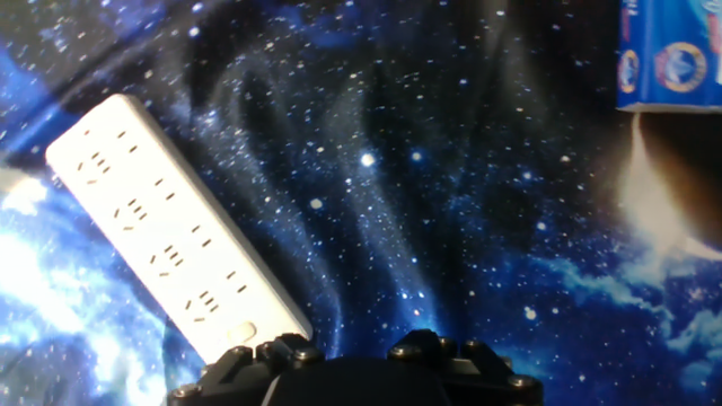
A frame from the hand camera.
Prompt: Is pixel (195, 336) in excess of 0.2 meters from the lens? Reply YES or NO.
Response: YES

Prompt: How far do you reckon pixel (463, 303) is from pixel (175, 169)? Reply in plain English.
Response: As the crow flies, pixel (463, 303) to pixel (175, 169) is 0.233 meters.

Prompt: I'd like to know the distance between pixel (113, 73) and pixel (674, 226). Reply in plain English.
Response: From pixel (113, 73) to pixel (674, 226) it is 0.429 meters.

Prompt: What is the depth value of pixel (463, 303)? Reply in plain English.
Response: Pixel (463, 303) is at a depth of 0.388 meters.

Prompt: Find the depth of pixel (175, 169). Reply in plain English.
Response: The depth of pixel (175, 169) is 0.363 meters.

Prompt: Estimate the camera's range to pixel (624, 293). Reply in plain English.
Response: The camera is separated from pixel (624, 293) by 0.384 meters.

